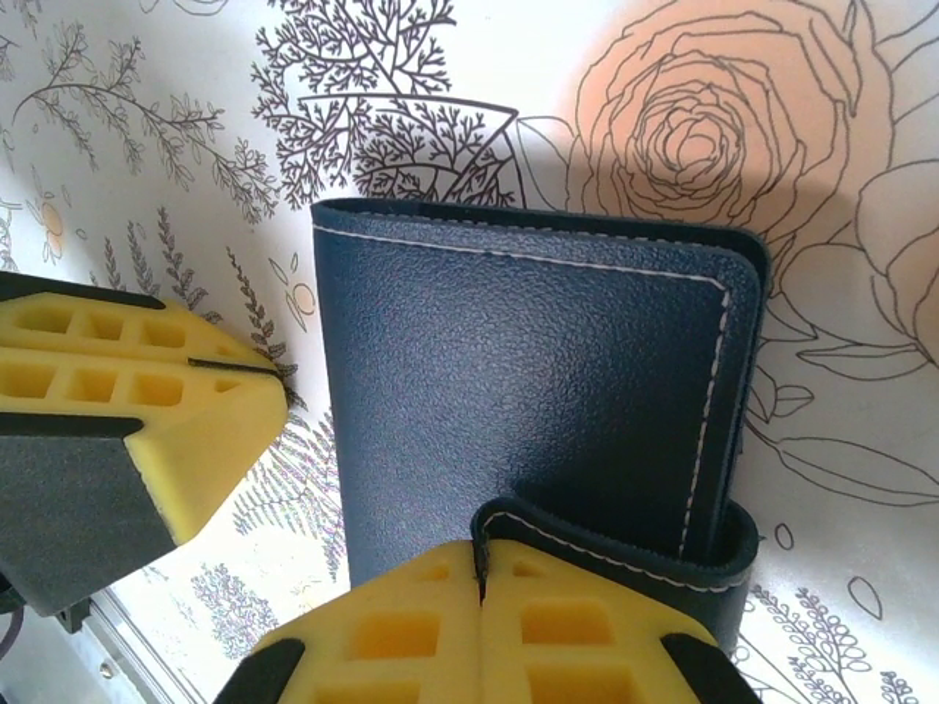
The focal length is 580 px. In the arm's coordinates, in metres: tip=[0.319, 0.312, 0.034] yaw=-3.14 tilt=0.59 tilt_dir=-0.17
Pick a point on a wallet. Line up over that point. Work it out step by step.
Wallet: pixel (539, 370)
Spot straight below the gripper: (545, 499)
Error right in the picture ≈ 0.006 m
Error up in the picture ≈ 0.035 m
Picture right, in the arm's axes = (cos(yaw), sin(yaw)) = (cos(-3.14), sin(-3.14)) = (-1.000, -0.002)
Picture up, in the arm's axes = (-sin(yaw), cos(yaw)) = (0.002, -1.000)
Move = error right × picture right + error up × picture up = 0.006 × (-1.000, -0.002) + 0.035 × (0.002, -1.000) = (-0.006, -0.035) m
New position = tip + move = (0.319, 0.312) + (-0.006, -0.035) = (0.313, 0.277) m
Length of the move = √((-0.006)² + (-0.035)²) = 0.036 m
Lined up before moving (within 0.02 m)? 0.036 ≥ 0.02, so no
